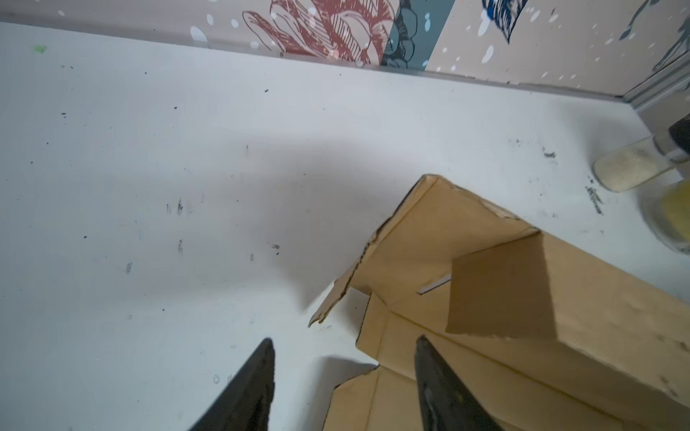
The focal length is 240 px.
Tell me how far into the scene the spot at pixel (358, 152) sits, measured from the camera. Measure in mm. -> 314 millimeters
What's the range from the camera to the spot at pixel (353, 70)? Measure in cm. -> 37.2 centimeters
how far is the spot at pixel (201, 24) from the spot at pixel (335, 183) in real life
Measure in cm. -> 28.5 centimeters
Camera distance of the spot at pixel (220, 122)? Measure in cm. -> 28.2 centimeters
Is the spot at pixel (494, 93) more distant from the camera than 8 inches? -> yes
